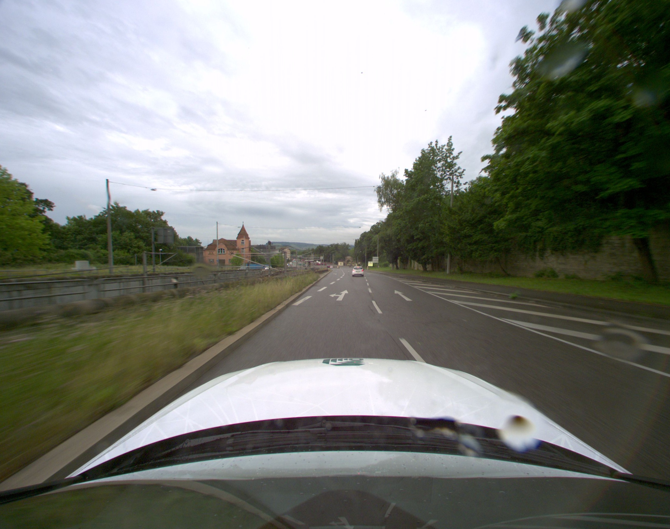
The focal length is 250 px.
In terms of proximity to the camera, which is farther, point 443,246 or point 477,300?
point 443,246

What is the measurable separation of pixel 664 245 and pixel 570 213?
7.73 metres

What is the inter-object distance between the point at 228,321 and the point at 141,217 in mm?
73941

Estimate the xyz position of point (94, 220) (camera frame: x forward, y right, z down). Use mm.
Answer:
(57614, -56271, -9739)

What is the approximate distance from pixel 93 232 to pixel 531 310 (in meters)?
73.3

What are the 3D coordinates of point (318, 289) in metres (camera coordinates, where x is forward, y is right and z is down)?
(17.65, -1.53, 1.81)

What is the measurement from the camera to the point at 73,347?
313 cm

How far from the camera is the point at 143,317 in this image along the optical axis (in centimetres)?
540

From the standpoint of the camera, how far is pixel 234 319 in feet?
19.9

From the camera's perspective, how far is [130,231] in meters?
55.9

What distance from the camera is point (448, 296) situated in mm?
12560

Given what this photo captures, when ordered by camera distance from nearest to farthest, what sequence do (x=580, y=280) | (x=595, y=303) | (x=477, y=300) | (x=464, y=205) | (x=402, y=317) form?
(x=402, y=317) → (x=595, y=303) → (x=477, y=300) → (x=580, y=280) → (x=464, y=205)

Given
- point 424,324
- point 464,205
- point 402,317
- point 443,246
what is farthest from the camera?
point 443,246

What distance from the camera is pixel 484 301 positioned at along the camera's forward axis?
10491mm

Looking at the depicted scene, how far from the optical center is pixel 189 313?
581 cm

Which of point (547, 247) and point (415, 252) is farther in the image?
point (415, 252)

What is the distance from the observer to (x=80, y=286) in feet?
53.2

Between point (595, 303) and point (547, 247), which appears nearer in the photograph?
point (595, 303)

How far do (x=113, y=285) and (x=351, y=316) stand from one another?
67.3 feet

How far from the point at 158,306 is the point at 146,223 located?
69.2 m

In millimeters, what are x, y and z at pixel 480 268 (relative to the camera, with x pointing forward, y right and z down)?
(27029, 15139, 574)

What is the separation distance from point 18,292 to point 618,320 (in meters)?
24.9

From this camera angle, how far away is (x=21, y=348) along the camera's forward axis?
3.08m
